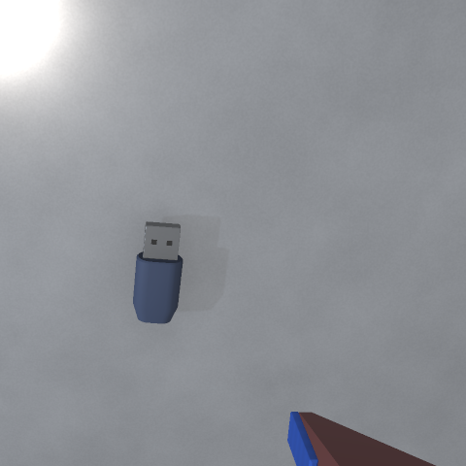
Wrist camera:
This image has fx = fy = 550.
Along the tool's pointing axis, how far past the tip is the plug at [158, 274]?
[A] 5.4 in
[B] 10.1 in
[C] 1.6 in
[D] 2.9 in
D
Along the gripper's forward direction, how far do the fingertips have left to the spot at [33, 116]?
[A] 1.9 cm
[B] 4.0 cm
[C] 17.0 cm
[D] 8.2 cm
D
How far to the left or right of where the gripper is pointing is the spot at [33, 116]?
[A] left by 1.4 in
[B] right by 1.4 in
A
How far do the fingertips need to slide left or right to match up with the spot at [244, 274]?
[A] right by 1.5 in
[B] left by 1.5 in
A
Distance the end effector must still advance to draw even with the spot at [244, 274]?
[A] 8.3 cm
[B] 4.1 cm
A
